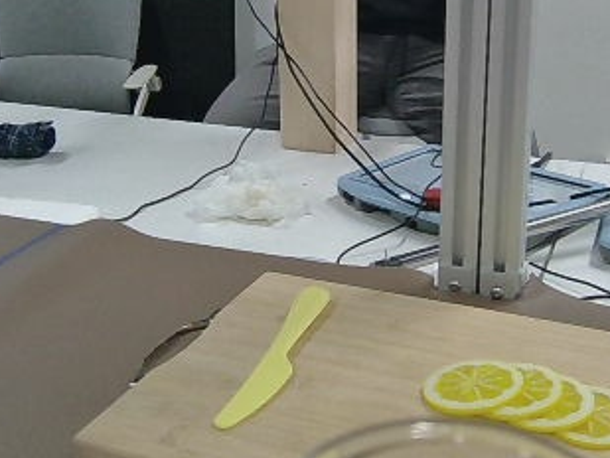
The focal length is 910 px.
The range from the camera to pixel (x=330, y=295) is 0.7 meters.
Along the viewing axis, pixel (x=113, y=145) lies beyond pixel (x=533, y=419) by 1.0 meters.
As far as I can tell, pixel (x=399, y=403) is 0.5 meters from the camera.
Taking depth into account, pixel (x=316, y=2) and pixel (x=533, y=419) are 0.9 meters apart.
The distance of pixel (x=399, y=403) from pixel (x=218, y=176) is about 0.8 meters.
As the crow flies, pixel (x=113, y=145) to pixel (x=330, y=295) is 0.9 meters.
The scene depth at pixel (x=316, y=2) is 1.3 meters.
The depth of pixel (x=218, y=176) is 1.3 meters.
